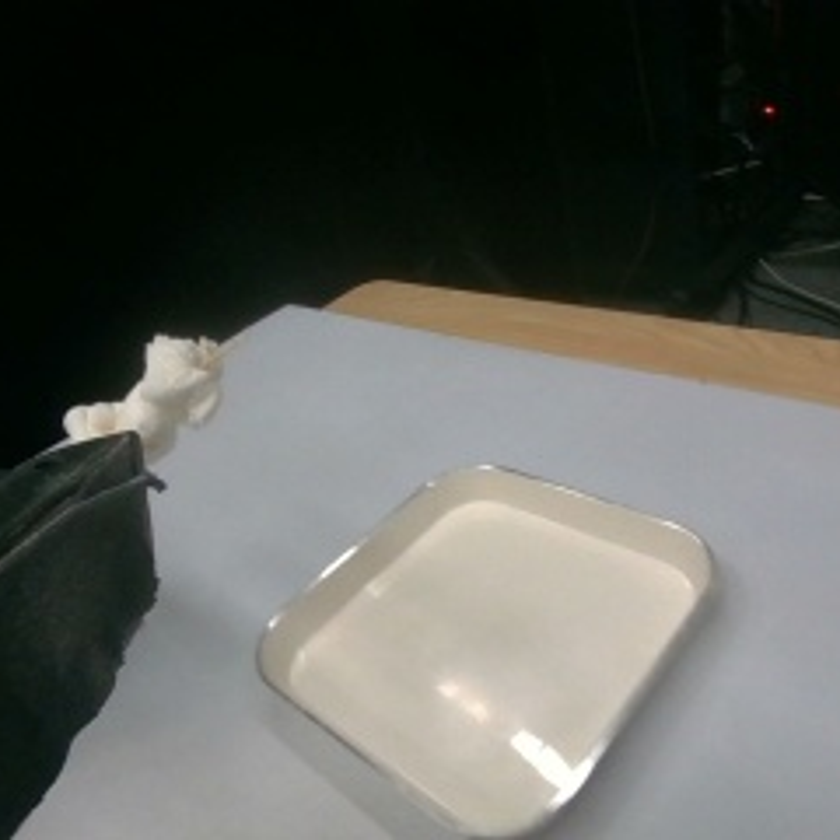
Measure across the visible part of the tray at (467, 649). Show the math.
Real size: about 14.3 cm
Edge pixels: (380, 764), (581, 496)
Size in the image = sqrt((581 - 380)^2 + (764 - 496)^2) = 335 px
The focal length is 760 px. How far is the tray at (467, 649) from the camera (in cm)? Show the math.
Distance = focal length * real size / size in the image = 760 * 14.3 / 335 = 32.4 cm
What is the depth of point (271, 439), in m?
0.497
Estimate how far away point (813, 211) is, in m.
2.080
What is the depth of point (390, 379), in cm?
52.4
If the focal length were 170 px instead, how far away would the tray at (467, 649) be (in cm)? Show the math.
Distance = focal length * real size / size in the image = 170 * 14.3 / 335 = 7.3 cm
